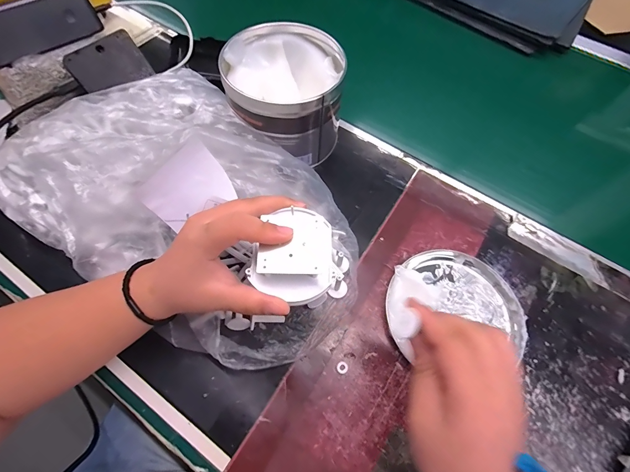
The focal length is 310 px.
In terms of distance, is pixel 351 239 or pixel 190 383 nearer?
pixel 190 383

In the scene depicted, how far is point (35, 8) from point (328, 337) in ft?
1.579

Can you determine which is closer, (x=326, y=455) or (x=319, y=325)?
(x=326, y=455)

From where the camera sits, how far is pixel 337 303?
0.306 meters

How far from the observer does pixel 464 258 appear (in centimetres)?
32.8

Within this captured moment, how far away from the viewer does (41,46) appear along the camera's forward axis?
1.200 ft

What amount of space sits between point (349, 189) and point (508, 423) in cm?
27.0

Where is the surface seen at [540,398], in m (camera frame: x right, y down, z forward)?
(0.200, 0.145, 0.276)

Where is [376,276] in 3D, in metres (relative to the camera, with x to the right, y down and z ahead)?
(0.064, 0.042, 0.321)

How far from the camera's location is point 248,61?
34.8 centimetres

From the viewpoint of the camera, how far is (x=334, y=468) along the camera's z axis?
0.247 metres

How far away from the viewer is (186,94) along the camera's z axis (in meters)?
0.337

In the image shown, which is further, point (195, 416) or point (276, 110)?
point (276, 110)

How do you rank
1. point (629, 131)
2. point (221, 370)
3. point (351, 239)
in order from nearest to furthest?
point (221, 370) < point (351, 239) < point (629, 131)

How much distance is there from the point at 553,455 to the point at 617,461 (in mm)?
49

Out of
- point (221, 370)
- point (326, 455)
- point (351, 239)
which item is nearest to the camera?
point (326, 455)

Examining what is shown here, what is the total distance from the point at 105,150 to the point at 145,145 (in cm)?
3.6

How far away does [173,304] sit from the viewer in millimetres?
230

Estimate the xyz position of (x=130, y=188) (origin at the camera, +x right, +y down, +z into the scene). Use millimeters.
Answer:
(-157, -41, 265)

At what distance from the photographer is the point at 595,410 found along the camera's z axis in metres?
0.273

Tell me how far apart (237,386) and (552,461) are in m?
0.269

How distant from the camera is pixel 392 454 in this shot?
253mm

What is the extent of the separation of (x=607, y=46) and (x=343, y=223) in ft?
2.027
